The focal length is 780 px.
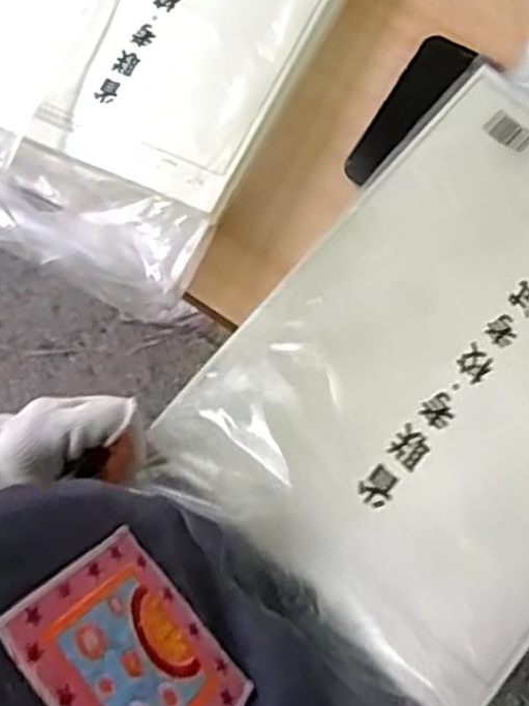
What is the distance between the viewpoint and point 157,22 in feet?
2.052

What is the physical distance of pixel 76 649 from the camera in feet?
0.939

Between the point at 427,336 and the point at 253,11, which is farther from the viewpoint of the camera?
the point at 253,11

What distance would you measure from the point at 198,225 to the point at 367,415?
0.699 feet

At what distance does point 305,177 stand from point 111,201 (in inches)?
6.04

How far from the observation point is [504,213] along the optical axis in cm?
52.3

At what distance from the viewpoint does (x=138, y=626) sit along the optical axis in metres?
0.312

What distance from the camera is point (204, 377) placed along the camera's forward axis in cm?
50.8

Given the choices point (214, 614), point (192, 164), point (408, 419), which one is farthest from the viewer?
point (192, 164)

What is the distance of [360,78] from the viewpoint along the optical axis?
0.619 meters

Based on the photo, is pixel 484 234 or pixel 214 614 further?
pixel 484 234

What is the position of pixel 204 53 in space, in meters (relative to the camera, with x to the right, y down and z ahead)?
(-0.051, -0.248, 0.614)

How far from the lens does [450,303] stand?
49.0 cm

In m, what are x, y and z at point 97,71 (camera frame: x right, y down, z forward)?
(-0.137, -0.230, 0.616)

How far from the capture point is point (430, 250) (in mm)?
512

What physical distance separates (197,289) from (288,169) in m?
0.122

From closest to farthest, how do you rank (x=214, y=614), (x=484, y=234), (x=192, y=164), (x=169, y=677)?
(x=169, y=677)
(x=214, y=614)
(x=484, y=234)
(x=192, y=164)

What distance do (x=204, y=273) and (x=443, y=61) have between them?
0.264 metres

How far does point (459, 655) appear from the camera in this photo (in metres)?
0.461

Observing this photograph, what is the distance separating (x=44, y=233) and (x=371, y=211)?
0.250m

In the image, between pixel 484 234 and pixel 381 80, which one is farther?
pixel 381 80

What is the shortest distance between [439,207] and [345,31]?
0.675ft

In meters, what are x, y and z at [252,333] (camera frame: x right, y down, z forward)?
(-0.007, -0.015, 0.514)
